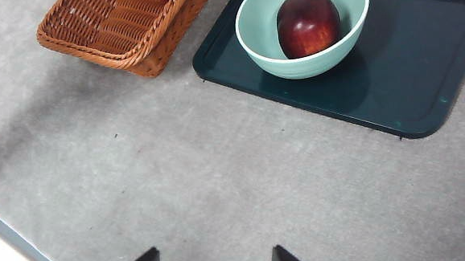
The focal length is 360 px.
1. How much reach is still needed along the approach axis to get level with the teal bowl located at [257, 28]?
29.9 cm.
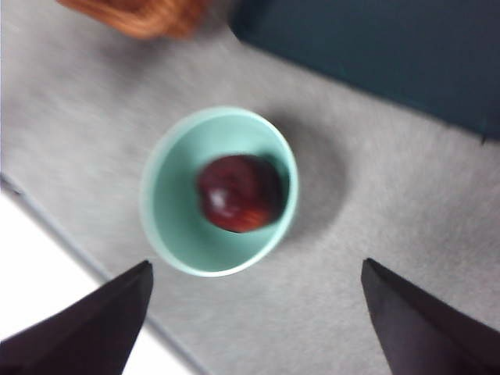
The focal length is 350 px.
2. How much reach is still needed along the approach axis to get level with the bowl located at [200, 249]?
12.6 cm.
